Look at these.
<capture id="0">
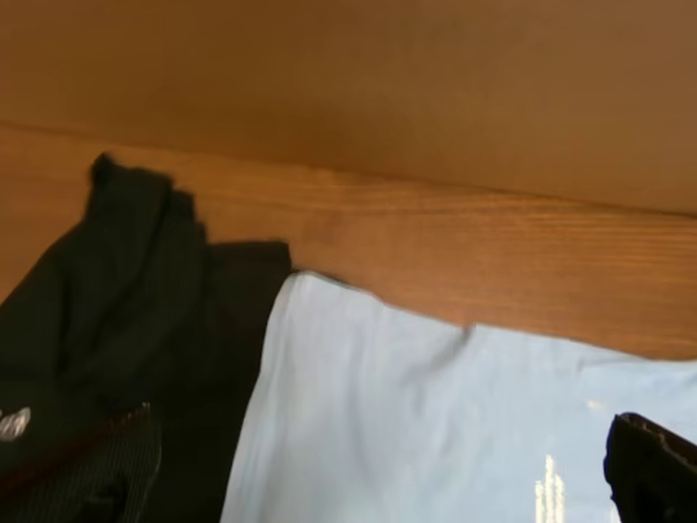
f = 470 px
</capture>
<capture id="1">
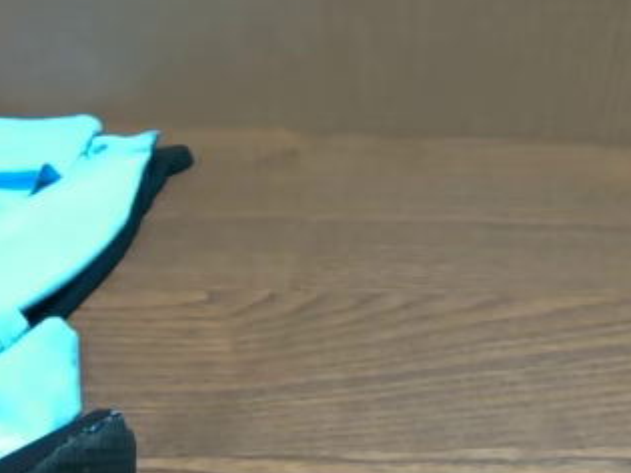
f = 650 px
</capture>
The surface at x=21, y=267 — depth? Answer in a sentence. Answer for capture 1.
Its depth is about 40.2 centimeters.
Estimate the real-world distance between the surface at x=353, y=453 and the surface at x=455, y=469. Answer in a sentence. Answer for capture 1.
My estimate is 4.7 centimeters.
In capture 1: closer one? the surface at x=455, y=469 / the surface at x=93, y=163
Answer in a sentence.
The surface at x=455, y=469 is nearer.
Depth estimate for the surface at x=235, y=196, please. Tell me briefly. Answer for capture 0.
Roughly 45.2 centimeters from the viewpoint.
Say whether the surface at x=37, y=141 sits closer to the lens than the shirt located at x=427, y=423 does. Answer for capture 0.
No.
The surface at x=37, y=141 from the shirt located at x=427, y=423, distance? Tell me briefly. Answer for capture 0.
Looks like 44.1 centimeters.
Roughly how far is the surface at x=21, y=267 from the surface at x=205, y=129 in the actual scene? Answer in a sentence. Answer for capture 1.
They're about 26.0 centimeters apart.
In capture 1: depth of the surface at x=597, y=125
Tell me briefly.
59.2 centimeters.
